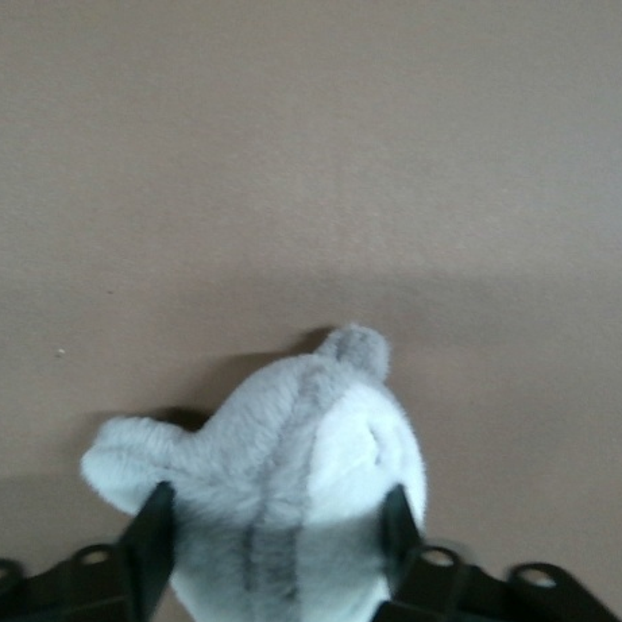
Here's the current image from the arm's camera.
- Say how the jaws should travel, in their own frame, to arrive at the plush toy. Answer in millimeters. A rough figure will do. Use signs: + is left and up and forward.
= (-2, +23, -21)
